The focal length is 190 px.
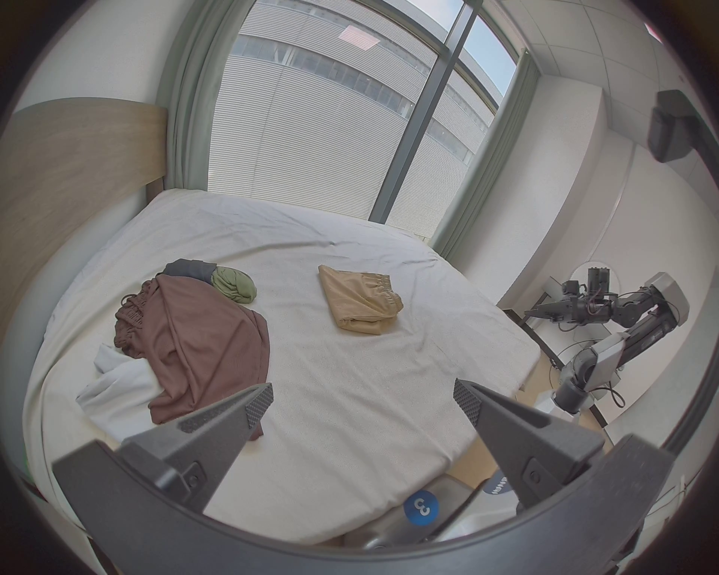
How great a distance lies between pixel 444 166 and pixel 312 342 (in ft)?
6.265

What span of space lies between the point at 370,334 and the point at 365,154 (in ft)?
4.634

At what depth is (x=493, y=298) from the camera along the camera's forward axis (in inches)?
72.58

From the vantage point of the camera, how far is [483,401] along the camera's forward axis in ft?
0.202

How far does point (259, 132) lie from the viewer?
0.926 m

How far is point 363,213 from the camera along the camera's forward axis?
1.658 metres

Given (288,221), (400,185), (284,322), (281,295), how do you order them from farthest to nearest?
(400,185)
(288,221)
(281,295)
(284,322)

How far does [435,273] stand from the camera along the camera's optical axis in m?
1.115

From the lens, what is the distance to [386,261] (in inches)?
38.00

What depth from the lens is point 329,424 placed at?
29.8 cm

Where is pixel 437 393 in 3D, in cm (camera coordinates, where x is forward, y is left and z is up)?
(43.1, -19.3, -26.5)

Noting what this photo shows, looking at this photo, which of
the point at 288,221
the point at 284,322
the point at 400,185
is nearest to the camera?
the point at 284,322

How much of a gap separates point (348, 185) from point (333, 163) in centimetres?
22.2

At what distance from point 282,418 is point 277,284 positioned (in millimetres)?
368

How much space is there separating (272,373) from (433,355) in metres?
0.439

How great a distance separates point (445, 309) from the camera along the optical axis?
2.569 ft

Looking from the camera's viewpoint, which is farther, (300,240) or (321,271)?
(300,240)

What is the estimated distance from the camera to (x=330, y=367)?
0.398 metres

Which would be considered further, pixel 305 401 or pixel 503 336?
pixel 503 336

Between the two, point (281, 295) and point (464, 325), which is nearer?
point (281, 295)

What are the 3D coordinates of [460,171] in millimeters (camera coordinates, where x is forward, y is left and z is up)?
(1638, -1008, 1176)

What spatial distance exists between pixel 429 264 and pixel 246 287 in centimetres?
106.0

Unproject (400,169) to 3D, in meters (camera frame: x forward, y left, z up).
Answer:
(1.402, -0.322, 0.963)
